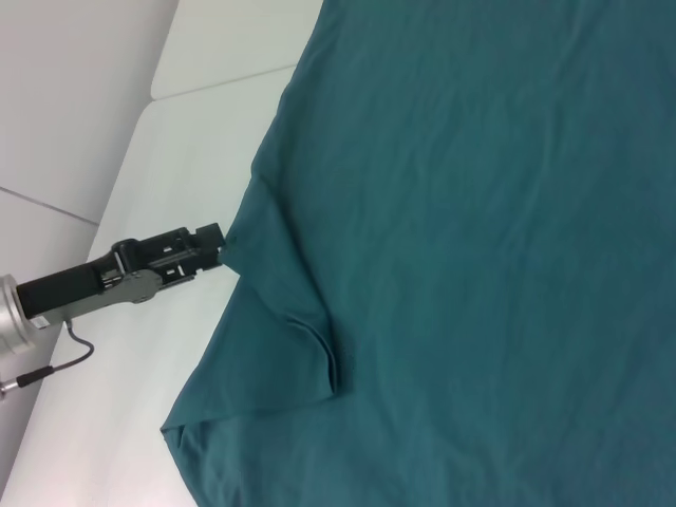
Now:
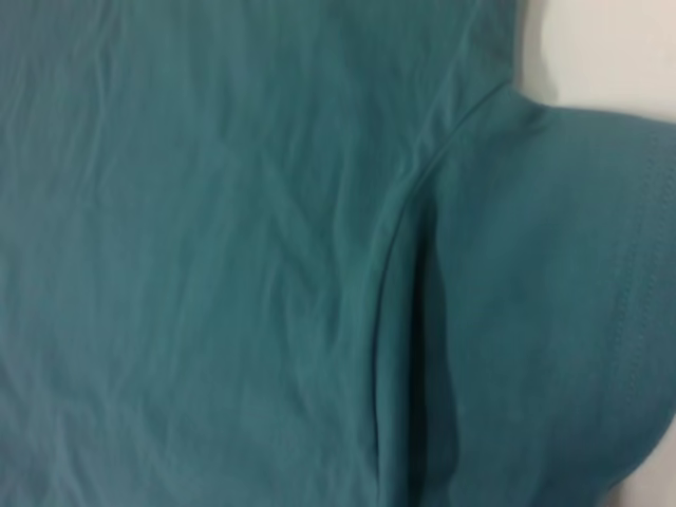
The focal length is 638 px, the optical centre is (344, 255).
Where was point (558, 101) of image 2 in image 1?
out of view
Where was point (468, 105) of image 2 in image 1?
out of view
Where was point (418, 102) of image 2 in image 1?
out of view
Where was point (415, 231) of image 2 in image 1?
out of view
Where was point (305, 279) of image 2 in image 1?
out of view
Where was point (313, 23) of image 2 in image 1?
out of view
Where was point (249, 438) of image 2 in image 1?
out of view
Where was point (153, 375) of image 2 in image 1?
[571, 466]
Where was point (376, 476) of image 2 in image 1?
out of view
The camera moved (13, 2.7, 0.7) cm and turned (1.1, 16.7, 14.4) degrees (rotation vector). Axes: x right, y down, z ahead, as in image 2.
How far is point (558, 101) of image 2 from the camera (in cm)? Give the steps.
Match in image 1: out of view, so can't triangulate
Depth: about 23.1 cm
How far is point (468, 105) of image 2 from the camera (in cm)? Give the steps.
Match in image 1: out of view, so can't triangulate
Depth: about 24.6 cm
